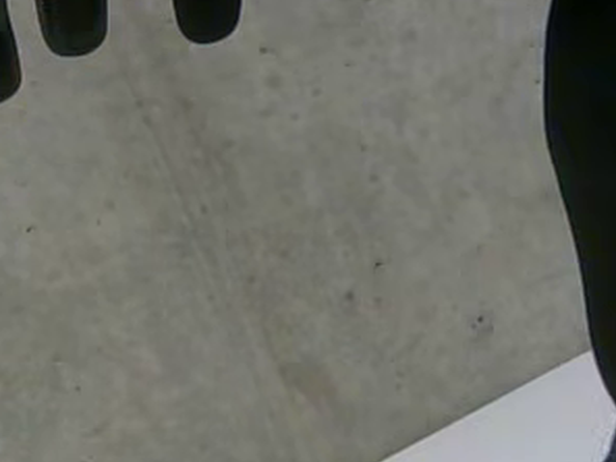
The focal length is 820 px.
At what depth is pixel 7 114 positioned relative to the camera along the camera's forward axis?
64.9 cm

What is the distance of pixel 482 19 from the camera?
80.7cm

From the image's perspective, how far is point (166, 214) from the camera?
0.689 metres

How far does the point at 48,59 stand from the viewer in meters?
0.663

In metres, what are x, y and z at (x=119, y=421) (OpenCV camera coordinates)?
(-0.158, 0.160, 0.660)

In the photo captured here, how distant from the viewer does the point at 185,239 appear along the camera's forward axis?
693mm

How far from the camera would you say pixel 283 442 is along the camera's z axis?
0.709 m

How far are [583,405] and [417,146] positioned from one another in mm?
272

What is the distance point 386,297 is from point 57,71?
34.7 cm

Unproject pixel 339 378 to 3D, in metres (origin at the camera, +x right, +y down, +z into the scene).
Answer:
(0.027, 0.134, 0.733)

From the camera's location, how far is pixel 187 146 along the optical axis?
700 mm

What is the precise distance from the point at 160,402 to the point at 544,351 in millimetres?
380

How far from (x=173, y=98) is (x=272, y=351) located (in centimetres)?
23.3

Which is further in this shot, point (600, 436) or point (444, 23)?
point (444, 23)

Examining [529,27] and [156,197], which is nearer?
[156,197]

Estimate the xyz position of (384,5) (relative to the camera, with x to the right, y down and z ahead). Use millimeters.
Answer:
(67, -201, 773)

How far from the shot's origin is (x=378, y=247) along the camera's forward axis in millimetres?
755

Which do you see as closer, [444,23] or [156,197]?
[156,197]

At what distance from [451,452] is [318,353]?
0.470ft

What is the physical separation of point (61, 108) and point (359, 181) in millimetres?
268

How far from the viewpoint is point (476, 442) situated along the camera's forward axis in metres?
0.699
